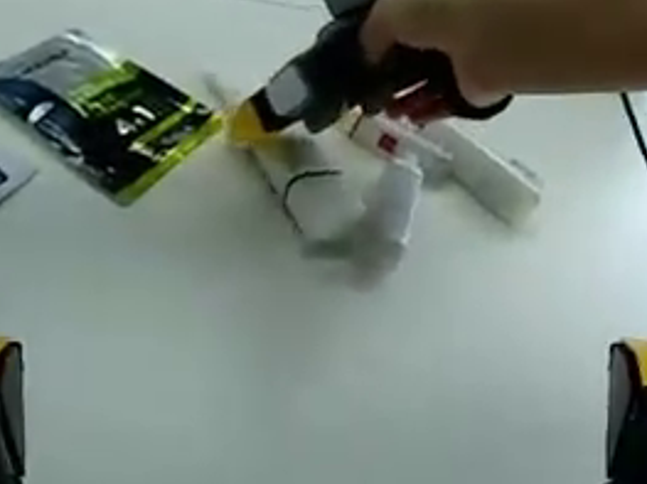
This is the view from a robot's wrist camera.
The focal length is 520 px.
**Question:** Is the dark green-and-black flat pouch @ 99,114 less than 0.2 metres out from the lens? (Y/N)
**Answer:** N.

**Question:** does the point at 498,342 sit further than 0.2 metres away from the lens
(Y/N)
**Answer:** Y.

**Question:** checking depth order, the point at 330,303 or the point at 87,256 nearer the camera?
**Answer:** The point at 87,256.

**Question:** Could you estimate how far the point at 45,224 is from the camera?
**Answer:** 0.256 metres.

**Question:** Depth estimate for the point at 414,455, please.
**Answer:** 0.253 metres.

